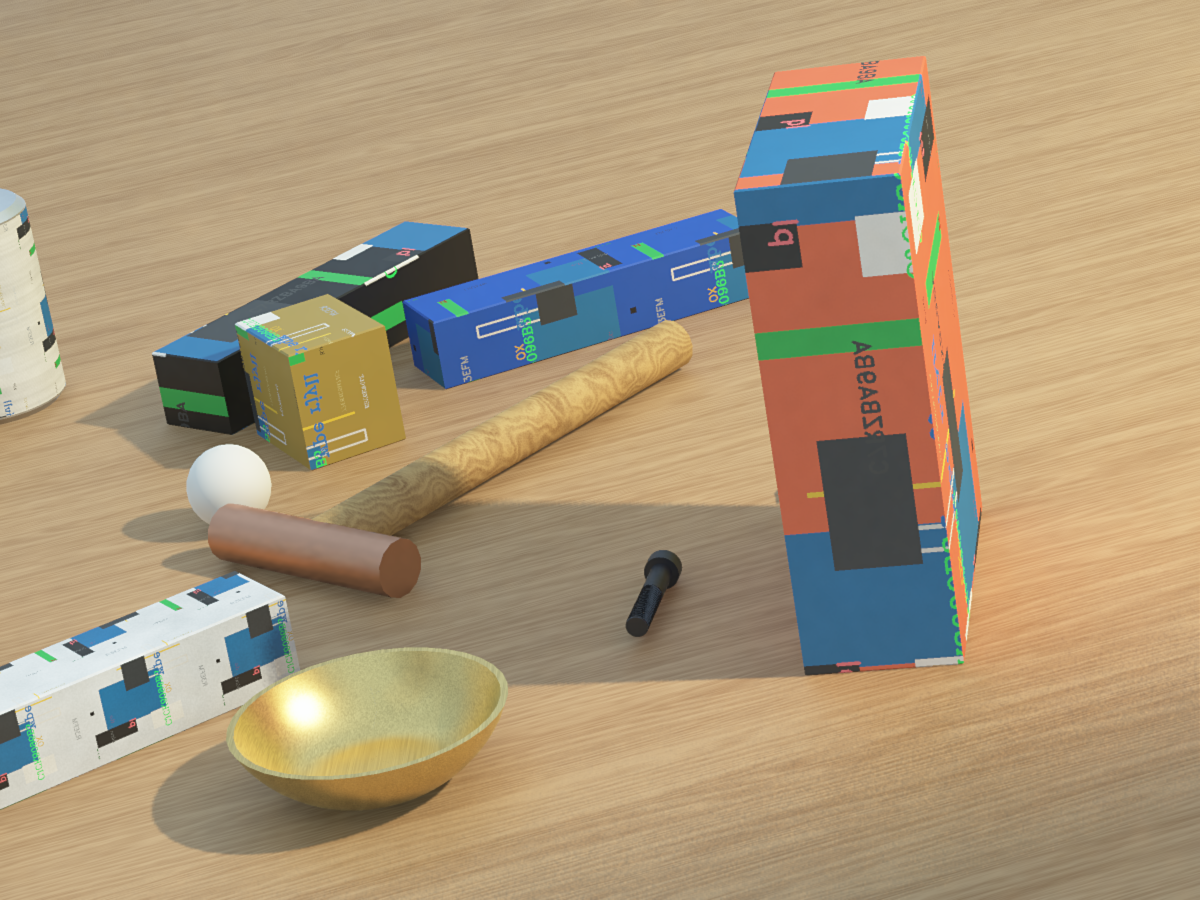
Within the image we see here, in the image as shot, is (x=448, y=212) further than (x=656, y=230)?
Yes

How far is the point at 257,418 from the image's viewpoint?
70.65 inches

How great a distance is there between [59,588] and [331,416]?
16.7 centimetres

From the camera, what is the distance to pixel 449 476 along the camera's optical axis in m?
1.665

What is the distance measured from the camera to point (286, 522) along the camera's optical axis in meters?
1.619

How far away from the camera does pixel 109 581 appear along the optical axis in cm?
165.7

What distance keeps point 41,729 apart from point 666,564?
0.279 m

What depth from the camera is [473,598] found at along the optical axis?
157.4 cm

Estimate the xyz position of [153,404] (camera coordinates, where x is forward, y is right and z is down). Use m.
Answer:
(1.869, -0.233, -0.024)

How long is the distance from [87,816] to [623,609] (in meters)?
0.252

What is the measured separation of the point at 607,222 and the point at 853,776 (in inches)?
28.36

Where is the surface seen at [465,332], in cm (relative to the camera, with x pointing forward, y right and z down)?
(181.6, -6.8, -6.0)

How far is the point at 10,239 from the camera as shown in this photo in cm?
185.1

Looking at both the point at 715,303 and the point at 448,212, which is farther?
the point at 448,212

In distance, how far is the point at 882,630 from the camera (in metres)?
1.437

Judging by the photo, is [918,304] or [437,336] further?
[437,336]

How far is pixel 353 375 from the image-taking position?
68.59 inches
